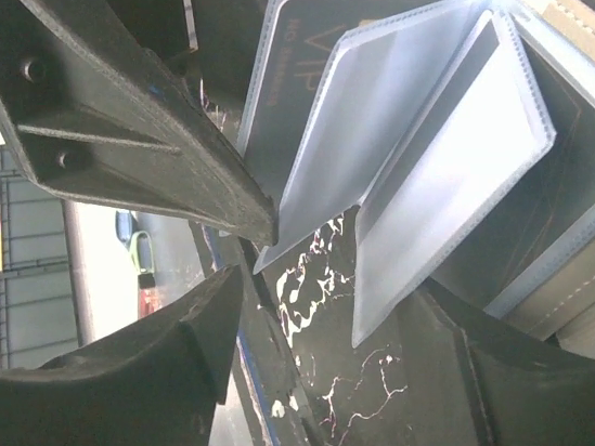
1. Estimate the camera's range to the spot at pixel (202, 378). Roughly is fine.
The spot at pixel (202, 378) sits about 104 millimetres away.
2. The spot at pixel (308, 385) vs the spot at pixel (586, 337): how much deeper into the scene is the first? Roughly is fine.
That's about 171 millimetres.
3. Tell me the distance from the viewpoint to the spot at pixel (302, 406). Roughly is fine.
Maybe 311 millimetres.
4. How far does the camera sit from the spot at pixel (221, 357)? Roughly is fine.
It's about 123 millimetres away.
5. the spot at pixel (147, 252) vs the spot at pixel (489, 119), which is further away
The spot at pixel (147, 252), it's more distant.
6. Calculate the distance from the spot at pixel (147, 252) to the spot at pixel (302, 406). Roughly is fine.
It's about 624 millimetres.
